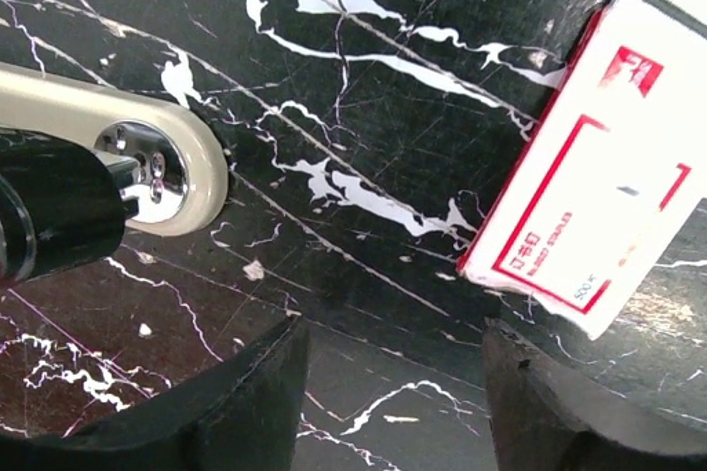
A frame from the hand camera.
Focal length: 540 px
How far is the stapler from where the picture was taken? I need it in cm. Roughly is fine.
about 14 centimetres
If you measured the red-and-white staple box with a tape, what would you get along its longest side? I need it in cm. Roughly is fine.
about 7 centimetres
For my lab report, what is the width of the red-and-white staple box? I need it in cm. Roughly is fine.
about 4 centimetres
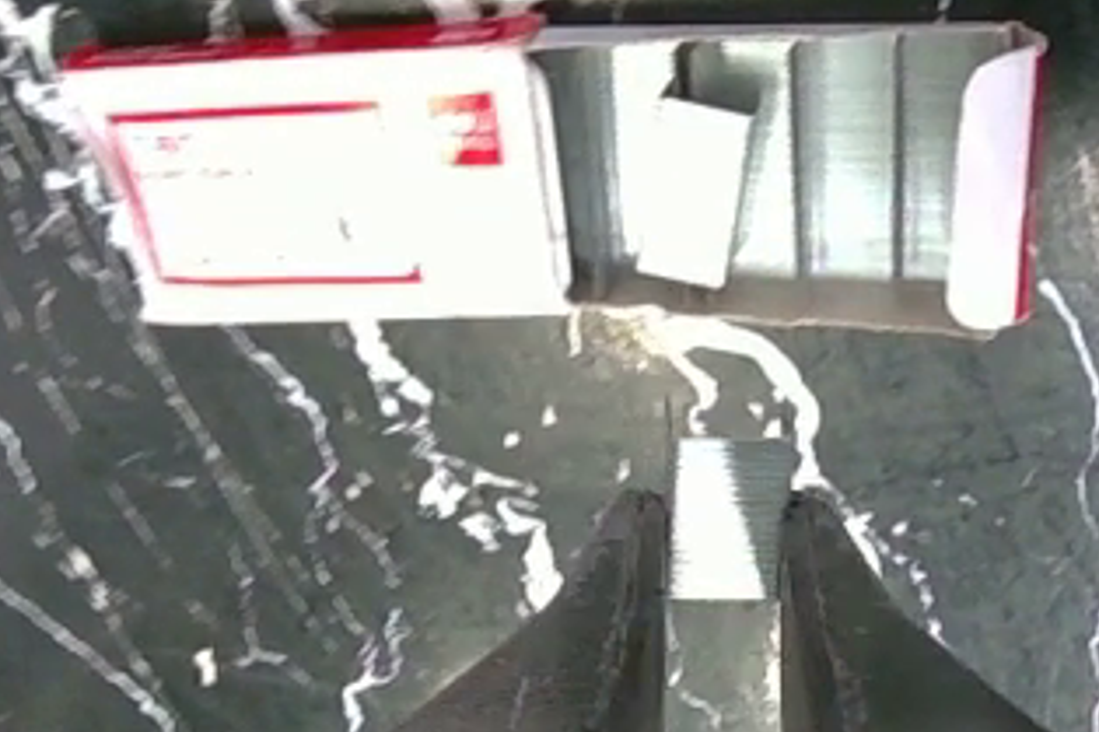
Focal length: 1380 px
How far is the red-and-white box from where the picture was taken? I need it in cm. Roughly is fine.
about 18 centimetres
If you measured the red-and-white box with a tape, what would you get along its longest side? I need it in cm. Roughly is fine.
about 13 centimetres
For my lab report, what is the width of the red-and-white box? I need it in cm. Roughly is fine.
about 4 centimetres
